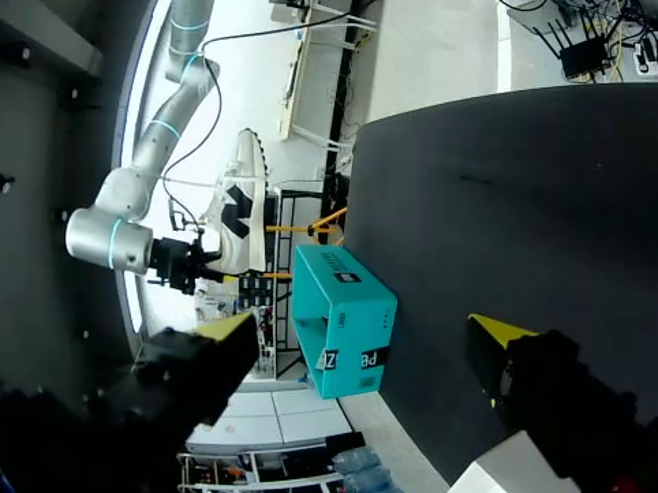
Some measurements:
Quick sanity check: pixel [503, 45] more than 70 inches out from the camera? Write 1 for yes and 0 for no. 0
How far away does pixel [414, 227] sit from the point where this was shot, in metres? 0.565 metres
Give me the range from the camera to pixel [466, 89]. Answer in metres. 1.300 metres
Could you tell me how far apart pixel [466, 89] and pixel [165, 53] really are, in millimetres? 3146 millimetres
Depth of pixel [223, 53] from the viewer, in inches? 100.7 inches
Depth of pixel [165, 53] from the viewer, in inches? 92.0 inches
